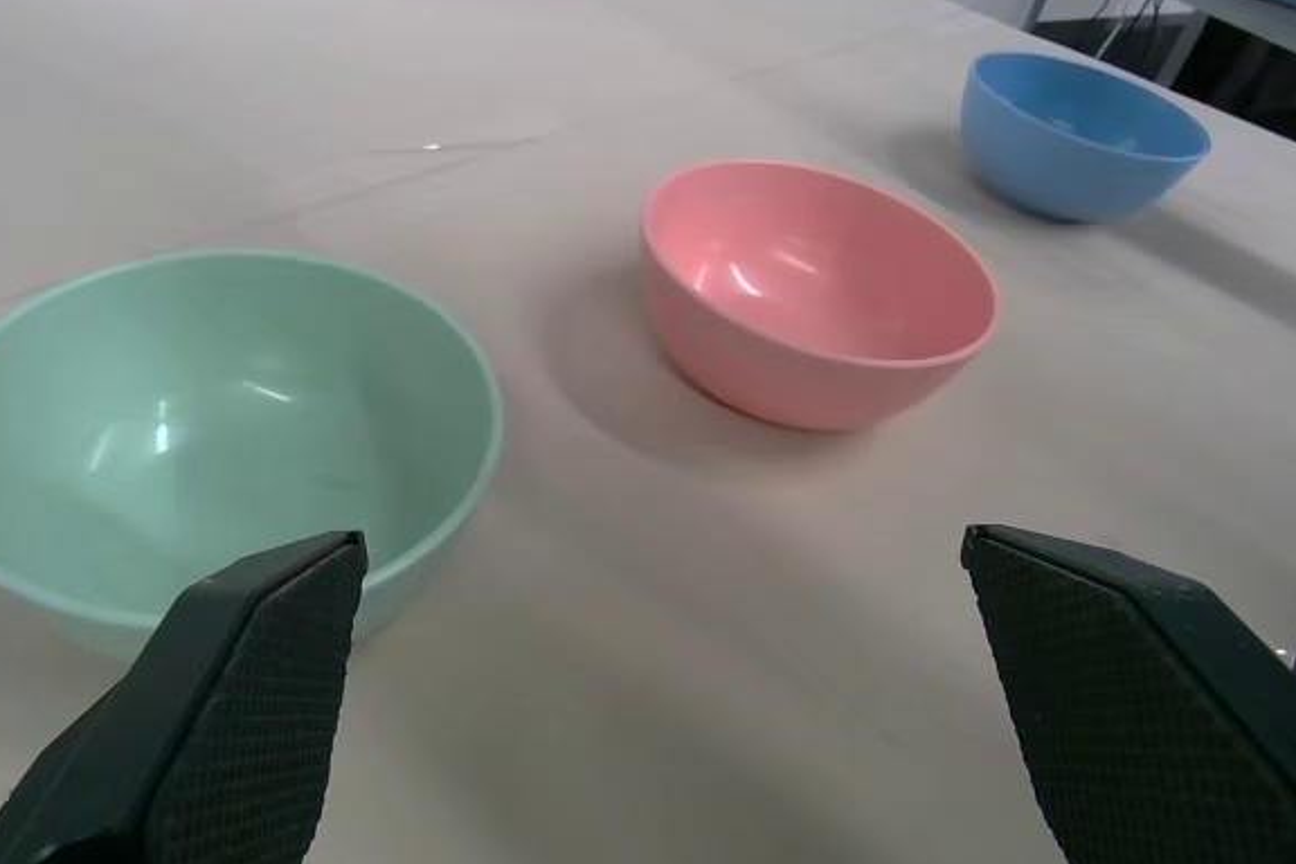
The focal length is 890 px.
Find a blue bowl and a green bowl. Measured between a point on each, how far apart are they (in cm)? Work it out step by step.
Blue bowl: at (1072, 140), depth ~ 44.7 cm
Green bowl: at (167, 419), depth ~ 26.5 cm
Gap across the image ~ 40.4 cm
Depth gap = 44.7 - 26.5 = 18.2 cm
Distance = sqrt(gap across the image**2 + depth gap**2) = sqrt(40.4**2 + 18.2**2) = 44.3 cm
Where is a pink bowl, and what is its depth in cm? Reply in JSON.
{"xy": [813, 298], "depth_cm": 37.2}
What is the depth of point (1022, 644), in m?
0.091
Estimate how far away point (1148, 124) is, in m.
0.499
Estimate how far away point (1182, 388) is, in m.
0.395
